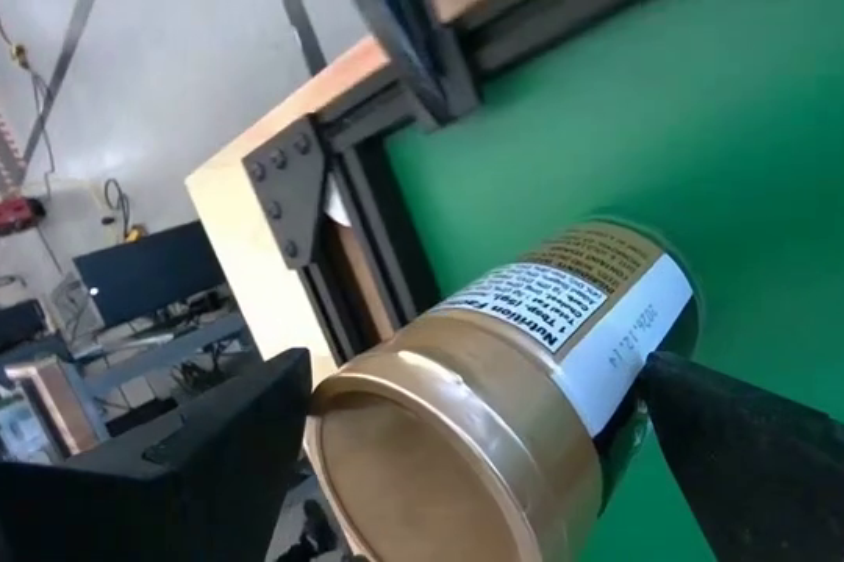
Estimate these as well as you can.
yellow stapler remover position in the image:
Not in view.
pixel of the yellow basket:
No yellow basket visible.
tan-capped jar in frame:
Yes.
